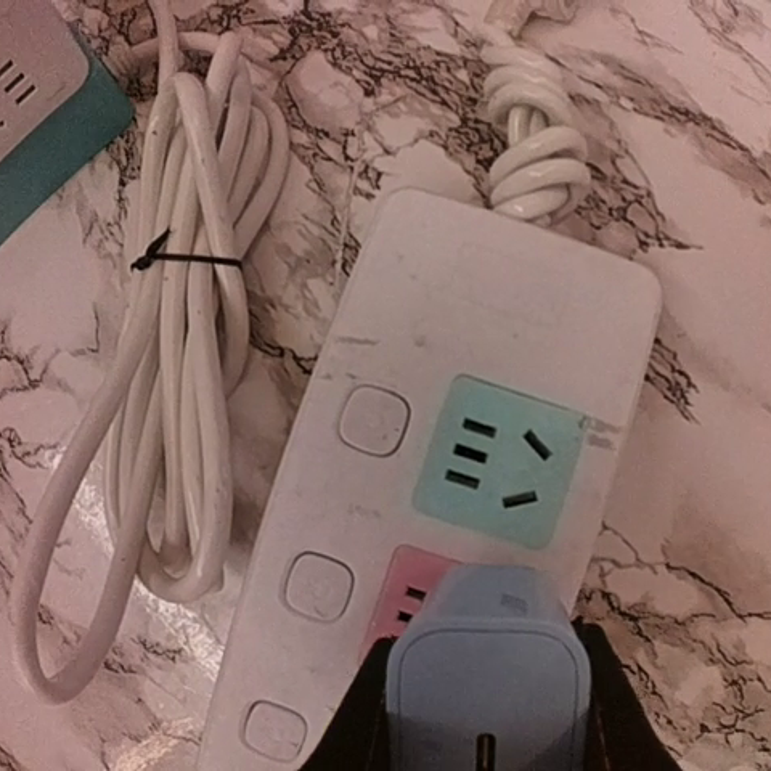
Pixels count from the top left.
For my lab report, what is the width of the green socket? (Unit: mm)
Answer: 34 mm
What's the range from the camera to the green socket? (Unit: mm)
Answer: 127 mm
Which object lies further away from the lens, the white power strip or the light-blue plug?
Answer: the white power strip
